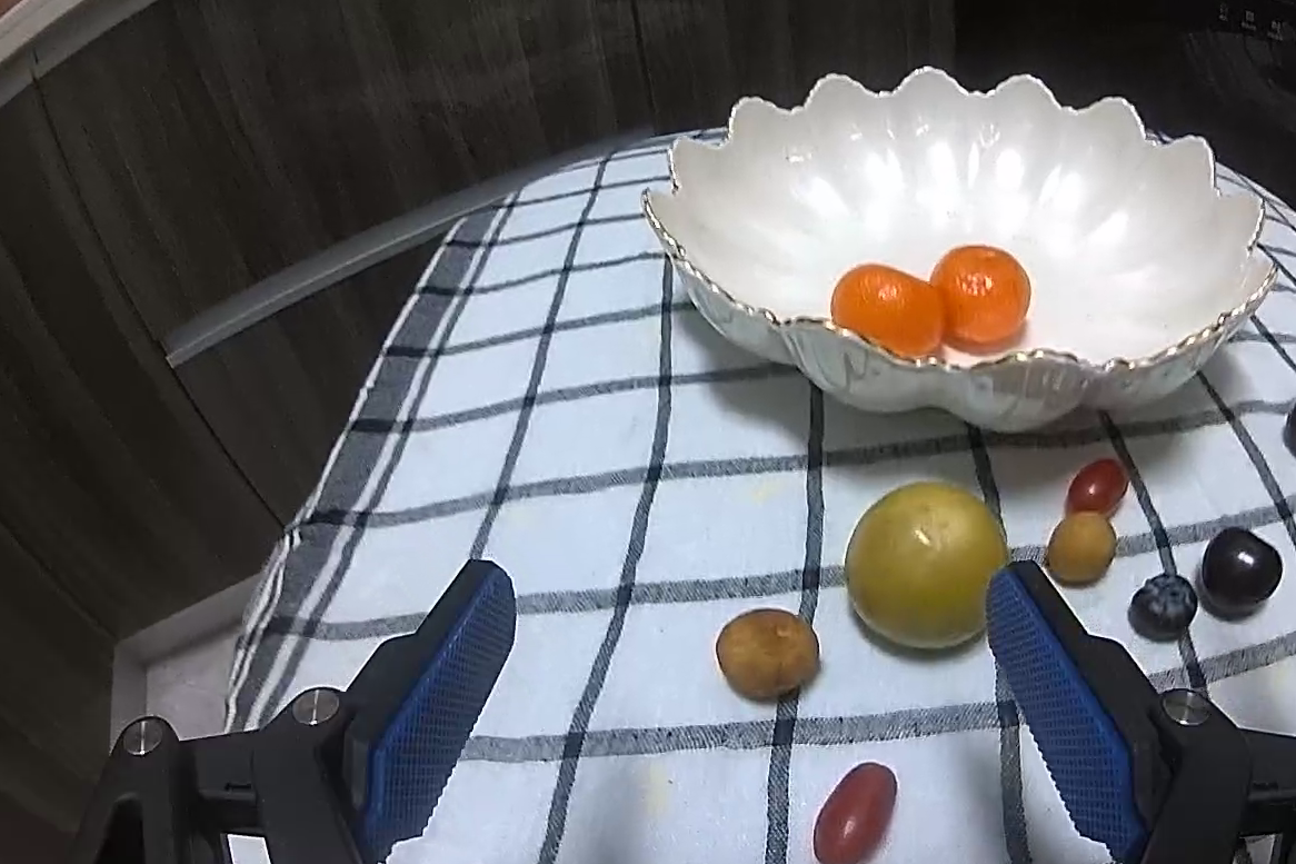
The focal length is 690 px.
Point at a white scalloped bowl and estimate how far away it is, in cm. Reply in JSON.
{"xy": [1144, 264], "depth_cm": 30.7}
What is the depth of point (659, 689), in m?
0.187
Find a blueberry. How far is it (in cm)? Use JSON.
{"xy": [1162, 609], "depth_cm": 17.2}
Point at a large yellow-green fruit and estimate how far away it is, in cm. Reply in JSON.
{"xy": [921, 559], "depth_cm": 17.1}
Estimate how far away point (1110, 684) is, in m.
0.075
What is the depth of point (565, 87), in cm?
62.1
